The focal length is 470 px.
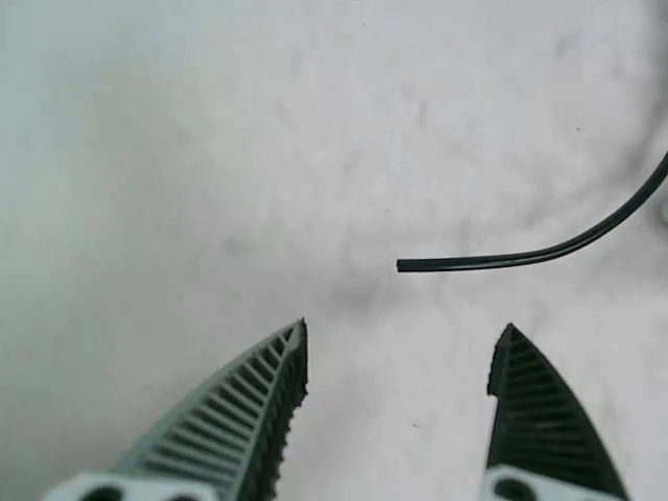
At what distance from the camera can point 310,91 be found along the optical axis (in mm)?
174

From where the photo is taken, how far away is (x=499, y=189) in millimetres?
163

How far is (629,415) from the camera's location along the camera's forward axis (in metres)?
0.156

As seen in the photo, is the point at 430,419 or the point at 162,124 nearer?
the point at 430,419

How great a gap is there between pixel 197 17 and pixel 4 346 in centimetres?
14.2

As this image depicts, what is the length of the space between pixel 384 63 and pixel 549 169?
0.070 metres

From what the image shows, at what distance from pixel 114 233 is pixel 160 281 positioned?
0.084ft

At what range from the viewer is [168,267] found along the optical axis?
168 mm

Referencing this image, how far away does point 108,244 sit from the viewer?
0.565ft

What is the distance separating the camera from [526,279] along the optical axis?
16.1 cm

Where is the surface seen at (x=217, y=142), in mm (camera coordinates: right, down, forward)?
(-43, -40, 174)

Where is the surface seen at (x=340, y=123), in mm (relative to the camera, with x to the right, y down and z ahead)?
(2, -46, 171)

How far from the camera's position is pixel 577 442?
3.52 inches

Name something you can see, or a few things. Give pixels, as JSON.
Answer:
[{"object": "black wire", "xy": [501, 260]}]

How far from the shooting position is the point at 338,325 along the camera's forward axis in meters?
0.160

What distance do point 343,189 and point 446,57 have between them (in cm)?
6.1

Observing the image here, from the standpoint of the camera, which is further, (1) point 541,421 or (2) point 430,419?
(2) point 430,419

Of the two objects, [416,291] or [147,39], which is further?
[147,39]
